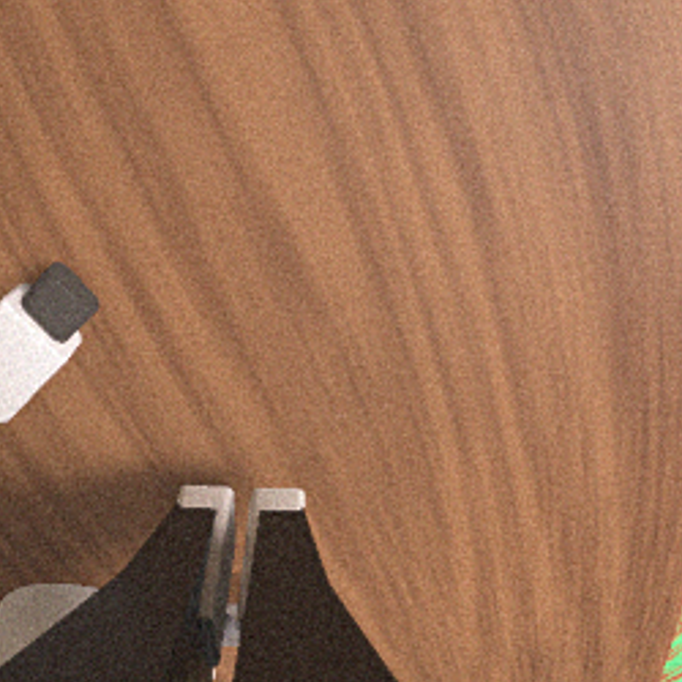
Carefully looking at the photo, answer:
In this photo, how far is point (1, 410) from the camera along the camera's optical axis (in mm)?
84

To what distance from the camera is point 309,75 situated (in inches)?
3.02

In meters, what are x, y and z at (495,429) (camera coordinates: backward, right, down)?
(-0.109, 0.033, 0.018)

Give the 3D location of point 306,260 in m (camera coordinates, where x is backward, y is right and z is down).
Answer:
(-0.090, -0.006, -0.014)

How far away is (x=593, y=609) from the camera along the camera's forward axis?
14.6cm

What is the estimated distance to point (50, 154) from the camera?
7.6 cm

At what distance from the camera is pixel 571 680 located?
169 mm

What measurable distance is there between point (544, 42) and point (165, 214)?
0.231 feet

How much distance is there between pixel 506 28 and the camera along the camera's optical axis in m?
0.076

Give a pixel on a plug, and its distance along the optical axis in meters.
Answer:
(23, 345), 0.079 meters

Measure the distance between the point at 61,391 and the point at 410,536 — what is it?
84mm

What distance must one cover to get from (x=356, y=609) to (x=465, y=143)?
0.379 feet

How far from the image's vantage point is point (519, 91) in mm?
80

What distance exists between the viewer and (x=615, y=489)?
122 millimetres
